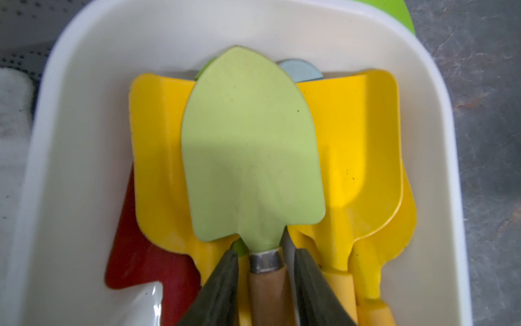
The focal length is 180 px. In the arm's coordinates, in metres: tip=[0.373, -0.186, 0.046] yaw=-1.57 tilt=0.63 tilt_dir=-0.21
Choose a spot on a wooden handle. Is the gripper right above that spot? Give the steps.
Wooden handle: at (270, 287)
Going straight down, the gripper lands at: (263, 260)
Error right in the picture ≈ 0.001 m
Error up in the picture ≈ -0.008 m
Picture right, in the arm's axes = (cos(yaw), sin(yaw)) = (cos(-1.57), sin(-1.57)) = (0.001, -1.000)
Picture up, in the arm's axes = (-sin(yaw), cos(yaw)) = (1.000, 0.001)
Move = error right × picture right + error up × picture up = 0.001 × (0.001, -1.000) + (-0.008) × (1.000, 0.001) = (-0.008, -0.001) m
Target = tip + move = (0.373, -0.186) + (-0.008, -0.001) = (0.365, -0.187) m
Distance to move = √((-0.008)² + (-0.001)²) = 0.008 m
Lined up (within 0.02 m)? 0.008 < 0.02, so yes
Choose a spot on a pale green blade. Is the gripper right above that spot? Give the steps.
Pale green blade: at (252, 163)
Going straight down, the gripper lands at: (263, 260)
Error right in the picture ≈ -0.007 m
Error up in the picture ≈ 0.046 m
Picture right, in the arm's axes = (cos(yaw), sin(yaw)) = (cos(-1.57), sin(-1.57)) = (0.001, -1.000)
Picture up, in the arm's axes = (-sin(yaw), cos(yaw)) = (1.000, 0.001)
Move = error right × picture right + error up × picture up = -0.007 × (0.001, -1.000) + 0.046 × (1.000, 0.001) = (0.046, 0.007) m
Target = tip + move = (0.373, -0.186) + (0.046, 0.007) = (0.419, -0.179) m
Distance to move = √(0.046² + 0.007²) = 0.047 m
Lined up (within 0.02 m)? 0.047 ≥ 0.02, so no
